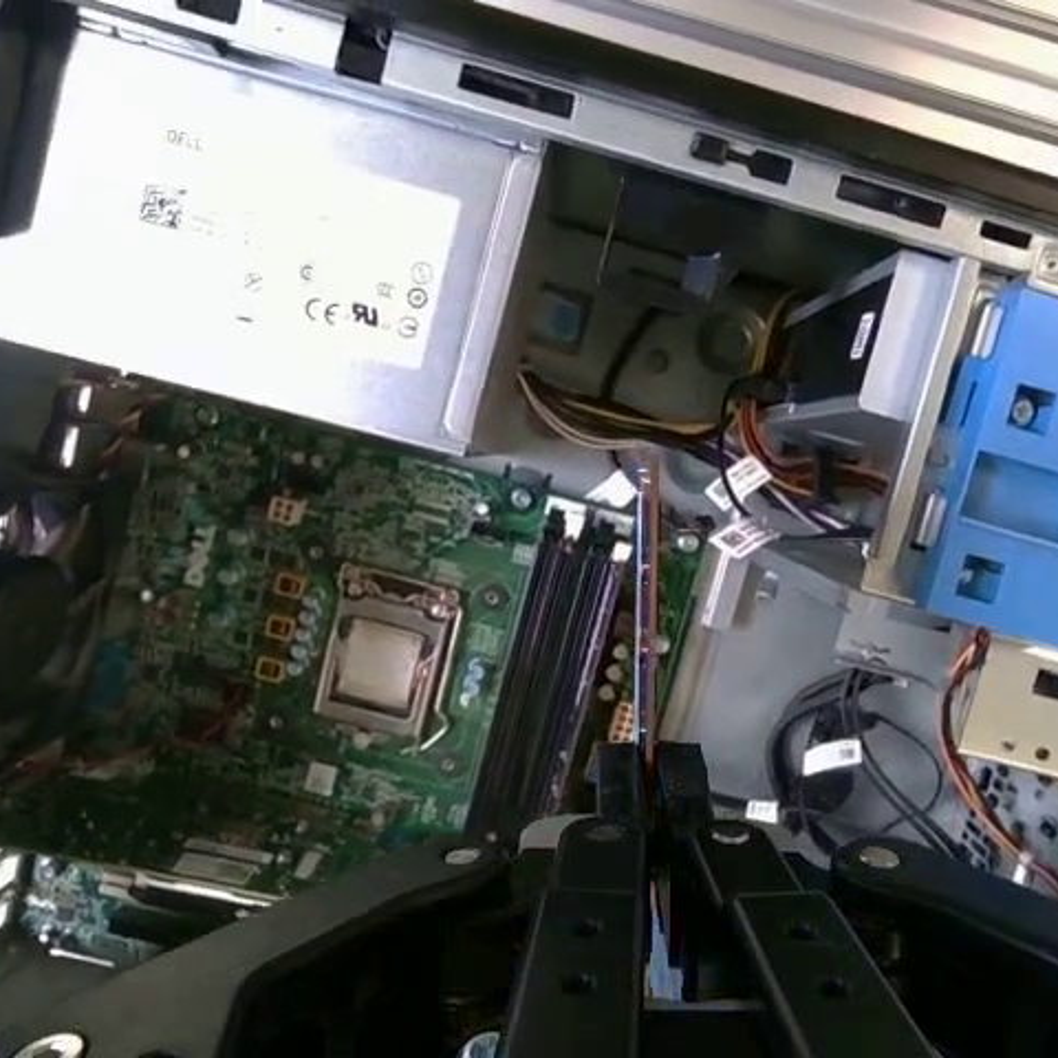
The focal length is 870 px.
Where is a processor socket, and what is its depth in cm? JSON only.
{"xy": [391, 644], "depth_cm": 36.2}
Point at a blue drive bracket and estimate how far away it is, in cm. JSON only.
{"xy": [1043, 417], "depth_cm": 21.4}
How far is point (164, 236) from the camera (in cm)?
21.1
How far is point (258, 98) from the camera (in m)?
0.208
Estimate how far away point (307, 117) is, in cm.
20.9
